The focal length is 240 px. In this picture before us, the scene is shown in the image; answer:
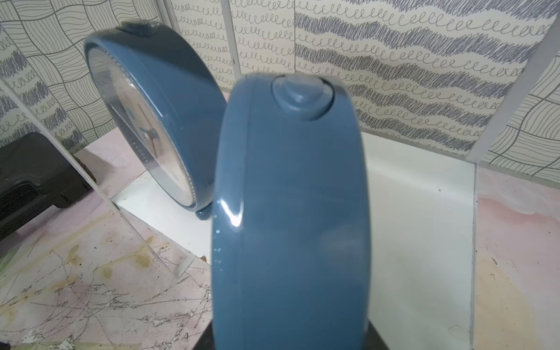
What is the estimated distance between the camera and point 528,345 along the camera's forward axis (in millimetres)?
259

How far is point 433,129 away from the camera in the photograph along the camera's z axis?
1.575ft

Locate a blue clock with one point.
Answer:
(289, 225)

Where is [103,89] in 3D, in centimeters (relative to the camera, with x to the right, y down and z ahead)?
(-13.1, -5.9, 17.8)

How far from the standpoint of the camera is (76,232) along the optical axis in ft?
1.294

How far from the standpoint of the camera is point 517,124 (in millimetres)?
403

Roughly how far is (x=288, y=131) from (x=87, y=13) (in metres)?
0.698

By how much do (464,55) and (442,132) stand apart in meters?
0.139

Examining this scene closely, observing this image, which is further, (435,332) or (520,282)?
(520,282)

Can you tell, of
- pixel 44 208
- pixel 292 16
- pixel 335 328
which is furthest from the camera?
pixel 292 16

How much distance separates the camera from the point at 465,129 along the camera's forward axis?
44.9 cm

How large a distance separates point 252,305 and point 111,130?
0.680 m

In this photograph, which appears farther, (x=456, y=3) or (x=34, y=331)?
(x=456, y=3)

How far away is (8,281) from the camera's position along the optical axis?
0.345m

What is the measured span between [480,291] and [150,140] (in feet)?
1.356

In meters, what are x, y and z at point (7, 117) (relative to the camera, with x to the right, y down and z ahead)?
(-0.527, -0.104, 0.465)

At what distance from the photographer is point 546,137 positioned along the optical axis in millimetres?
394

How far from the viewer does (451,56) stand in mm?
394
